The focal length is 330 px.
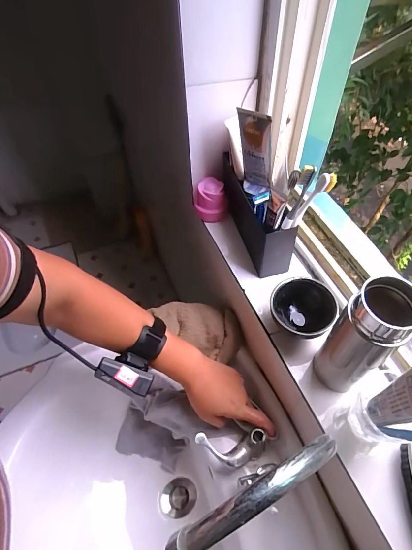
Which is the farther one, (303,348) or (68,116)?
(68,116)

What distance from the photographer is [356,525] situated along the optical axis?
0.40 meters

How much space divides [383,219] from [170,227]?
1.61 m

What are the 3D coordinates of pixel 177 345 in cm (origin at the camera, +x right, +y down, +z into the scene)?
(-3.4, 9.8, 46.3)

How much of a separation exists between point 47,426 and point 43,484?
0.274ft

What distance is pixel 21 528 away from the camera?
510 millimetres

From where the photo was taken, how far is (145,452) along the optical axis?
61.5 centimetres

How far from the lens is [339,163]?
2446 mm

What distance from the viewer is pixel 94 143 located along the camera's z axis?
132.1 centimetres

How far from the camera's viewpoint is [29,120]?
130.1 centimetres

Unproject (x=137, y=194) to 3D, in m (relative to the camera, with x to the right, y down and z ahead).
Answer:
(-0.265, -0.329, 1.410)

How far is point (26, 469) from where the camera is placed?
54.6cm

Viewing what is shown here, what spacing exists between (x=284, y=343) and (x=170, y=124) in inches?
36.73

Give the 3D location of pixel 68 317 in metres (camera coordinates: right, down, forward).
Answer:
(-0.155, 0.051, 0.407)

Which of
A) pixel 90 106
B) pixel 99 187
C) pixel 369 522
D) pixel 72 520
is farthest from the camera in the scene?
pixel 99 187

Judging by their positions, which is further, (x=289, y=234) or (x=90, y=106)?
(x=90, y=106)

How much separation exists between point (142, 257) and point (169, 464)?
101.8 cm

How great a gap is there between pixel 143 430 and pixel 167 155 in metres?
0.96

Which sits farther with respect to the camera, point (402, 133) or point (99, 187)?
point (402, 133)

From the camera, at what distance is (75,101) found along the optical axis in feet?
3.96

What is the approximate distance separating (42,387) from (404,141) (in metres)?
2.54

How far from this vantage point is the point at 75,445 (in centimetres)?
57.7

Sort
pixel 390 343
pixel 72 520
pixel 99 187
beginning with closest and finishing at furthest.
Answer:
pixel 390 343 → pixel 72 520 → pixel 99 187
